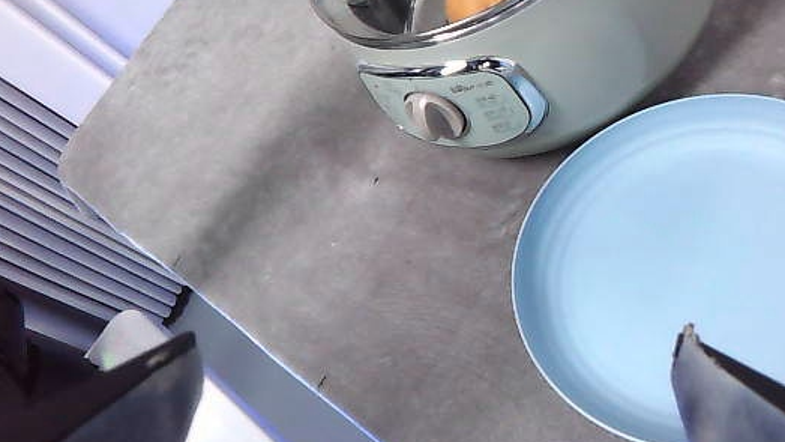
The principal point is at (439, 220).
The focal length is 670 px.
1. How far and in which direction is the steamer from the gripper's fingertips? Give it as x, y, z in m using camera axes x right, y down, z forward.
(0.075, -0.121, 0.230)
